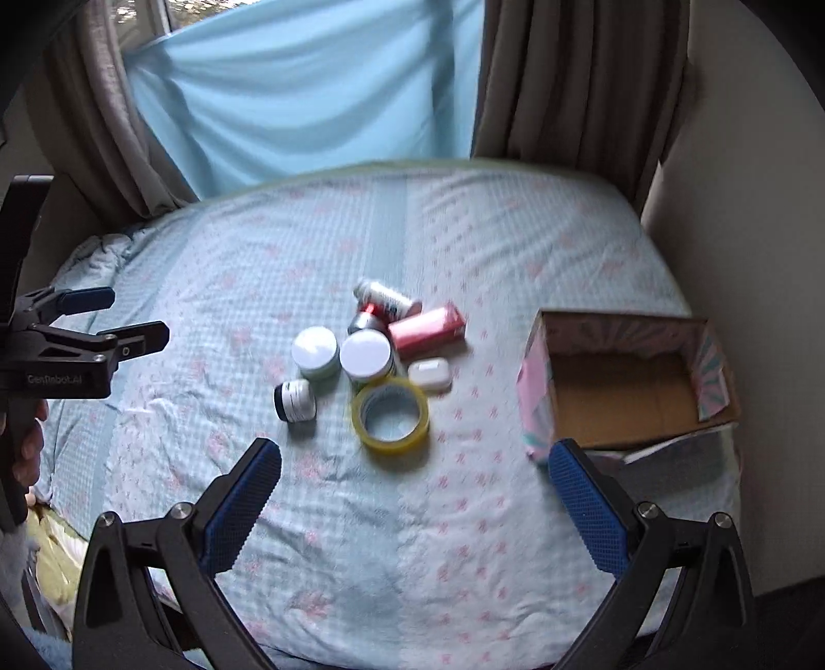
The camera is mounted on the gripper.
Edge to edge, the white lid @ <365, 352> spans 2.7 inches.
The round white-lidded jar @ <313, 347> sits 17.4 inches from the camera.
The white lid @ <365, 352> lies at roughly 16.0 inches from the camera.
